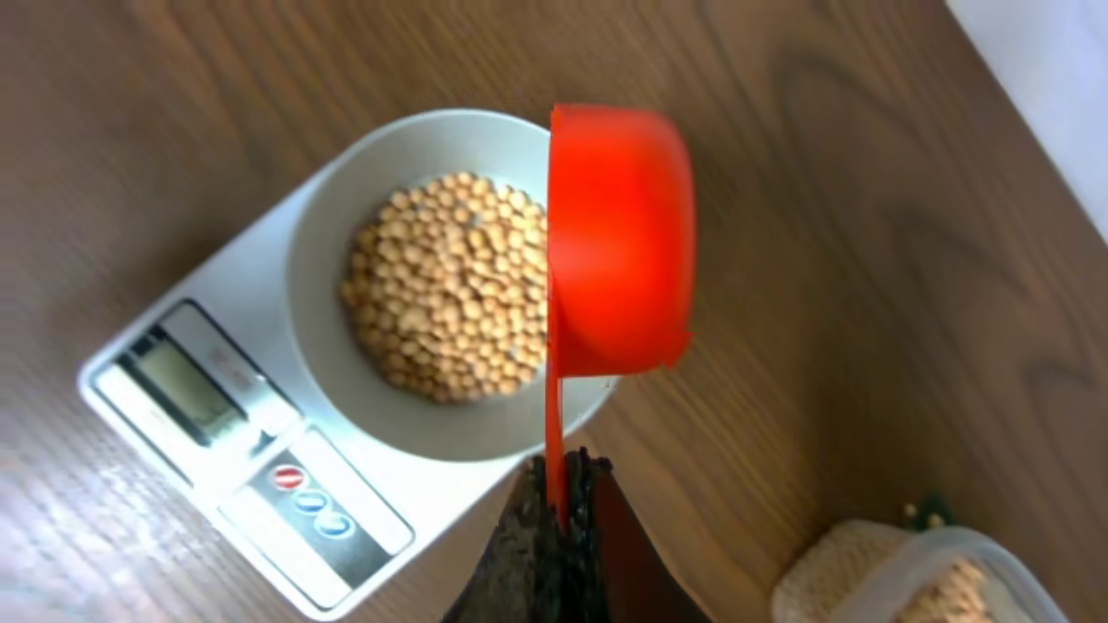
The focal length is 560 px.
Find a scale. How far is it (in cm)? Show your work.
Pixel: (329, 504)
Opposite edges: (194, 270), (424, 546)
Size in pixels = √((424 − 194)² + (546 − 270)²) = 359 px
True size ≈ 15.3 cm
Distance = focal length × true size / size in pixels = 560 × 15.3 / 359 = 23.9 cm
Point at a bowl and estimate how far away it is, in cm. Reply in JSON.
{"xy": [433, 144], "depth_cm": 19.8}
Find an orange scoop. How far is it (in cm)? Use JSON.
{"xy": [620, 208], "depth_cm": 9.8}
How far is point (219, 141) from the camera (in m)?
0.25
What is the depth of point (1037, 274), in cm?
33.7
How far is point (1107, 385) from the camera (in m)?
0.35
